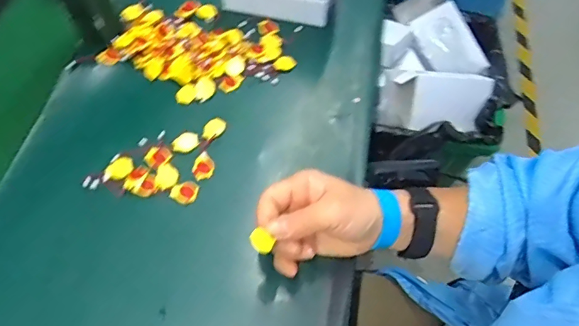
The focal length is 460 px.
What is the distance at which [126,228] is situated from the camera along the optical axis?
444 mm

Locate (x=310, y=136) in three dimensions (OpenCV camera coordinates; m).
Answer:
(0.023, -0.029, 0.505)

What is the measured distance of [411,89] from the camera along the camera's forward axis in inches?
27.48

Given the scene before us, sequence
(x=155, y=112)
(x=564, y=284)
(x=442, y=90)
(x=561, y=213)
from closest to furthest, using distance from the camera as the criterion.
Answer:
(x=564, y=284), (x=561, y=213), (x=155, y=112), (x=442, y=90)

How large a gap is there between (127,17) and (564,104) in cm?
136.7

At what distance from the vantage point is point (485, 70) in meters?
0.763

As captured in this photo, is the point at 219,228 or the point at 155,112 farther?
the point at 155,112

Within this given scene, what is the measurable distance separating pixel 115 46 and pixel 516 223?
0.472m

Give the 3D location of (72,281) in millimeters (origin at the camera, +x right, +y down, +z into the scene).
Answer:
(-191, 104, 416)

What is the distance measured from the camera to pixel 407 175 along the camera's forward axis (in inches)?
17.42

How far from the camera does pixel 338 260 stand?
0.432 meters

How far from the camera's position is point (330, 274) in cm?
42.8

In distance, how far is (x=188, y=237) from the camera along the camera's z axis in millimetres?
447

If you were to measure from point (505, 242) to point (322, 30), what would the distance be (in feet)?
1.124

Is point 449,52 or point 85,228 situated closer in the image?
point 85,228

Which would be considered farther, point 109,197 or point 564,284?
point 109,197

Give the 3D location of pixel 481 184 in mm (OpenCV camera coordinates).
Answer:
(178, 20, 418)

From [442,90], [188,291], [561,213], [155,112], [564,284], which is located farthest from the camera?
[442,90]

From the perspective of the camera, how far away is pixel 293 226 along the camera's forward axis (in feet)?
1.222

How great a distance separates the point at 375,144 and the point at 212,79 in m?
0.321

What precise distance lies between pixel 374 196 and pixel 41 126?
34.3cm

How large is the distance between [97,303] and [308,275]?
0.188 metres

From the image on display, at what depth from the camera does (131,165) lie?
1.565ft
